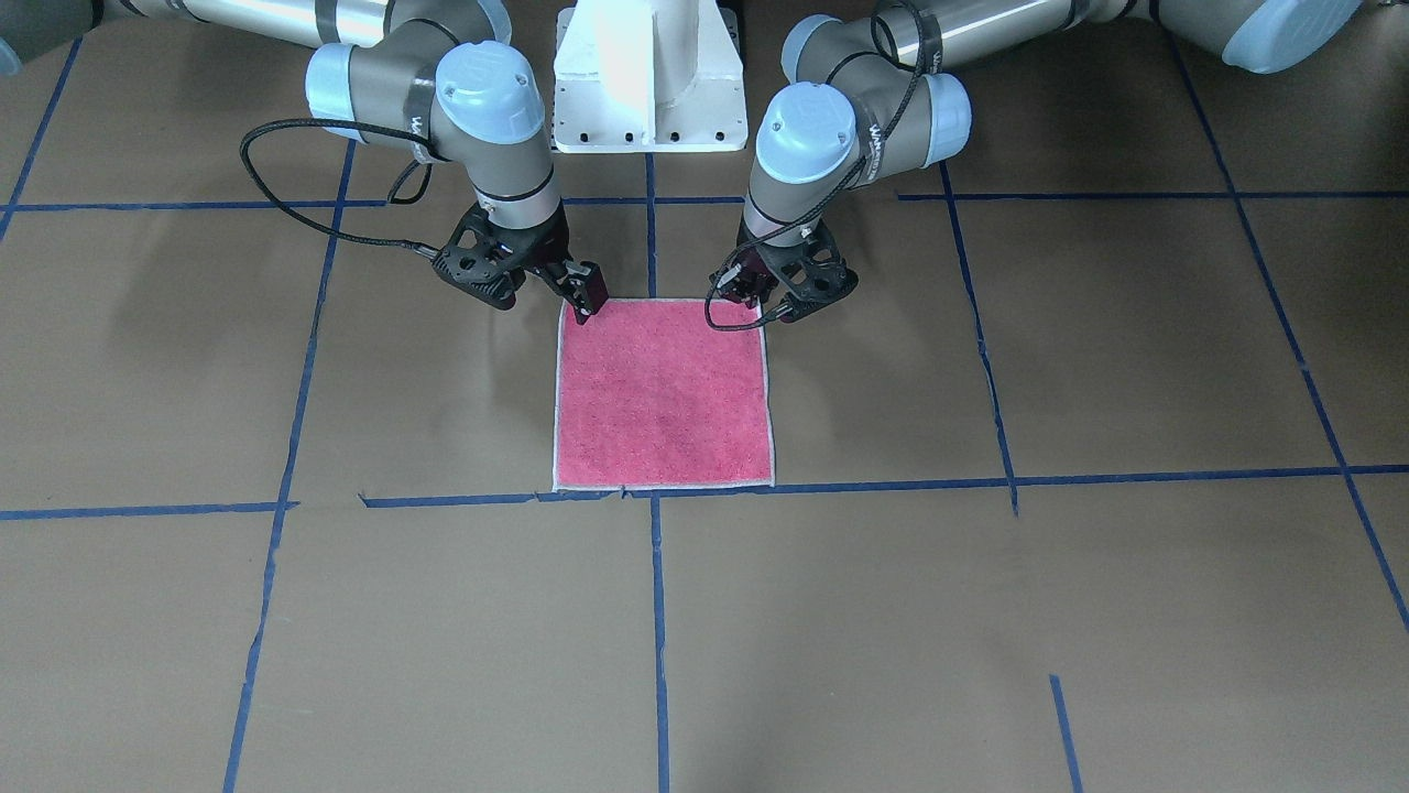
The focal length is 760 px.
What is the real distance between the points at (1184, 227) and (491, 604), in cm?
99.1
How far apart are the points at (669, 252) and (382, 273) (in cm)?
35.0
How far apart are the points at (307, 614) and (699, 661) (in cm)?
39.4
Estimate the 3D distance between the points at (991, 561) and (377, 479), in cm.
66.6
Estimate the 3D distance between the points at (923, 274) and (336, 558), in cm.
75.2
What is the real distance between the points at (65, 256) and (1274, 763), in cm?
144.6
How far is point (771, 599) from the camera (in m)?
0.792
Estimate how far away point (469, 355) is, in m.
0.891
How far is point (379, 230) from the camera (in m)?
0.960
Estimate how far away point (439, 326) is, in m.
0.910
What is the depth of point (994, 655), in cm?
77.6
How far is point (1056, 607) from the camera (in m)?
0.805
